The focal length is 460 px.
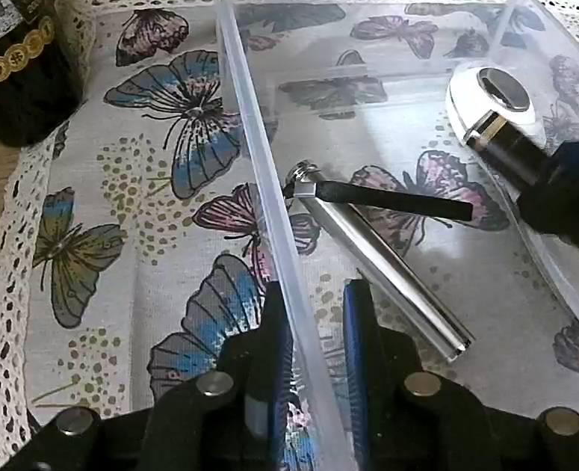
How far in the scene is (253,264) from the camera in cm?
19.1

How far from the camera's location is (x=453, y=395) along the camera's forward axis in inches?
2.95

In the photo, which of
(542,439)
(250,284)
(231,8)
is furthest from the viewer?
(250,284)

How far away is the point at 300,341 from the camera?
105 millimetres

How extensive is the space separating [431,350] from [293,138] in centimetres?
12.1

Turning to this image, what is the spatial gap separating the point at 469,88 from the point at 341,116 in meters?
0.069

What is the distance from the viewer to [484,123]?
15.2cm

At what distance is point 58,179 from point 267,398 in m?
0.184

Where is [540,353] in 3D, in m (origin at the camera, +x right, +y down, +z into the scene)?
(0.105, 0.053, 0.170)

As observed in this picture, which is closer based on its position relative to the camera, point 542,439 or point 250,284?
point 542,439

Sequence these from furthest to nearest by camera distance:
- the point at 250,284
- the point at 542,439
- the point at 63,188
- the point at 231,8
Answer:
the point at 63,188 → the point at 250,284 → the point at 231,8 → the point at 542,439

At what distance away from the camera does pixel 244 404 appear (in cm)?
8.0

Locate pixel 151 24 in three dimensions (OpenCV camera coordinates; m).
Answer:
(-0.087, -0.126, 0.251)

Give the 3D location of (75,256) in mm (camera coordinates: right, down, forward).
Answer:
(-96, 11, 191)

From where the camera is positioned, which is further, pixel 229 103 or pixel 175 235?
pixel 229 103

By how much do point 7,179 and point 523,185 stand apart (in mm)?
254

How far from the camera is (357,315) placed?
0.104 meters

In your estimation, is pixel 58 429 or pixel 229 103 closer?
pixel 58 429

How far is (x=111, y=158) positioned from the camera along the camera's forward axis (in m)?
0.217

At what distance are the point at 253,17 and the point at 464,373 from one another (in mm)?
176

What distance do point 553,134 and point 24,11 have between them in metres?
0.272

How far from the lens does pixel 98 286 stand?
0.183 meters

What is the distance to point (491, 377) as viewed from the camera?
166mm
